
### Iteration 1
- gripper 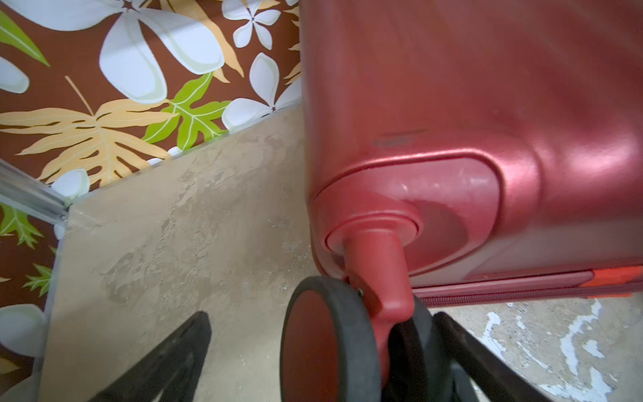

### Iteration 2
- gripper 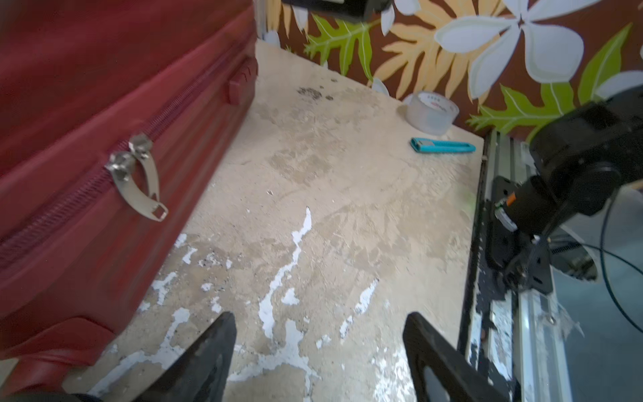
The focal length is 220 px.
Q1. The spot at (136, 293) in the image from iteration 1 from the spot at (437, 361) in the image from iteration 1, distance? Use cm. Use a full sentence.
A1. The distance of the spot at (136, 293) in the image from iteration 1 from the spot at (437, 361) in the image from iteration 1 is about 40.2 centimetres.

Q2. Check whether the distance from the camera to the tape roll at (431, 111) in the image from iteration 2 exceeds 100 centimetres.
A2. Nope.

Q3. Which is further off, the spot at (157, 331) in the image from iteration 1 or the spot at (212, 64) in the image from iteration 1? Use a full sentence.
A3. Of the pair the spot at (157, 331) in the image from iteration 1 and the spot at (212, 64) in the image from iteration 1, the one farther out is the spot at (212, 64) in the image from iteration 1.

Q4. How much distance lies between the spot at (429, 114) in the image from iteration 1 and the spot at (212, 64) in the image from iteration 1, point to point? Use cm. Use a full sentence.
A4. A straight line from the spot at (429, 114) in the image from iteration 1 to the spot at (212, 64) in the image from iteration 1 would be 45.1 centimetres long.

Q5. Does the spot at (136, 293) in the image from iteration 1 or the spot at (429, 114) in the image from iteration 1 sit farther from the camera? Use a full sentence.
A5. When the spot at (136, 293) in the image from iteration 1 and the spot at (429, 114) in the image from iteration 1 are compared by camera distance, the farther is the spot at (136, 293) in the image from iteration 1.

